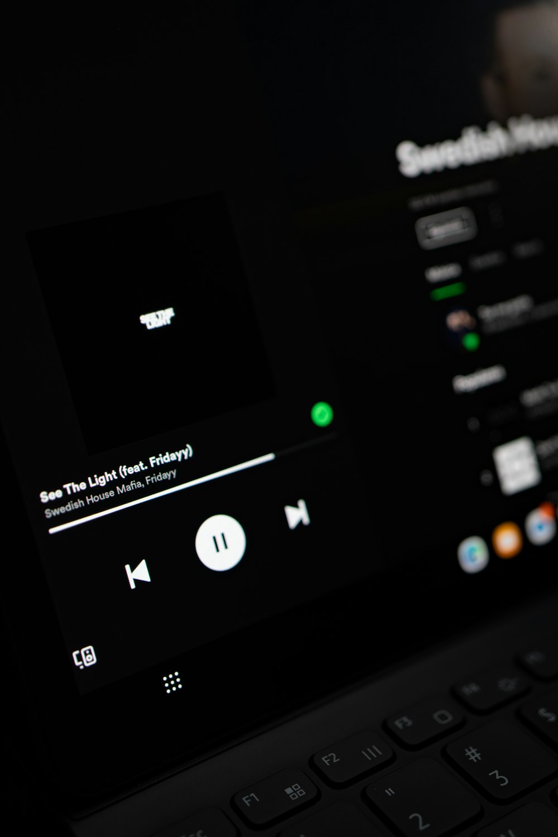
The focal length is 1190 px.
1. longest dimension the black keyboard key seen at (x=275, y=797)
I need it in mm.
Roughly 14 mm
2. What's the z-distance of the black keyboard key seen at (x=275, y=797) from the camera in mm?
Roughly 203 mm
